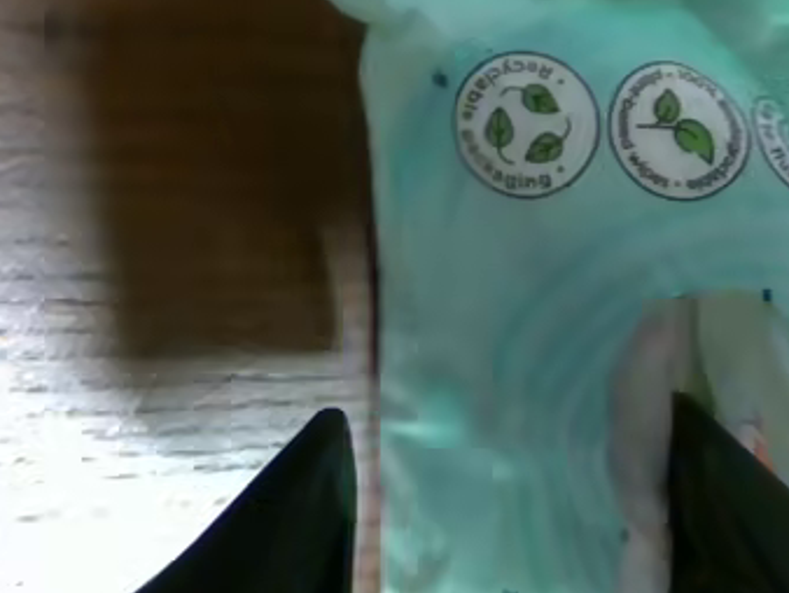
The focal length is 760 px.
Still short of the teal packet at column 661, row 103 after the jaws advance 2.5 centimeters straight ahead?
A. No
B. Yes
A. No
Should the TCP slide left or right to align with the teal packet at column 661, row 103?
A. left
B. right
B. right
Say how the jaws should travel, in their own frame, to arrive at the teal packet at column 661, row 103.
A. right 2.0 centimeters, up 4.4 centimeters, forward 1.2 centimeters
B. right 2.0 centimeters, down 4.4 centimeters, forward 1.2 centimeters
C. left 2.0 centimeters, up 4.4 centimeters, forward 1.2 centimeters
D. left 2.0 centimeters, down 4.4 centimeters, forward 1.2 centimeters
A. right 2.0 centimeters, up 4.4 centimeters, forward 1.2 centimeters
